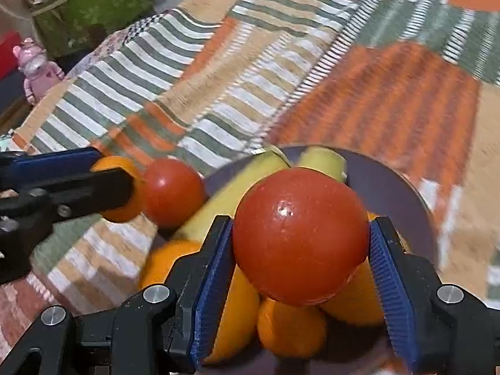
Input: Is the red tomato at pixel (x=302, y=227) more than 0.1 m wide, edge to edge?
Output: no
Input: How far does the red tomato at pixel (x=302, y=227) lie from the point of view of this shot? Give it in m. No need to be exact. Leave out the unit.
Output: 0.10
